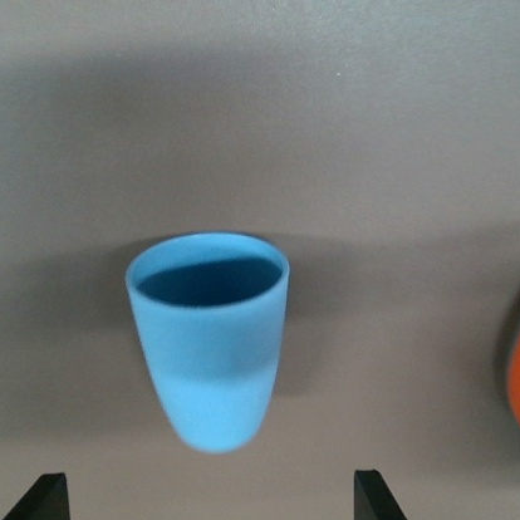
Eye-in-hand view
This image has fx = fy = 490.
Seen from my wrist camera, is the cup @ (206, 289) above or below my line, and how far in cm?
Approximately 5.4 cm up.
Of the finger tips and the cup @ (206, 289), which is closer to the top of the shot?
The cup @ (206, 289) is closer to the top edge than the finger tips.
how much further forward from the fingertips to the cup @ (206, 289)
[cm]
Something like 12.2 cm.
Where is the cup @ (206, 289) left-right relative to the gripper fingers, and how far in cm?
About 1.0 cm left.
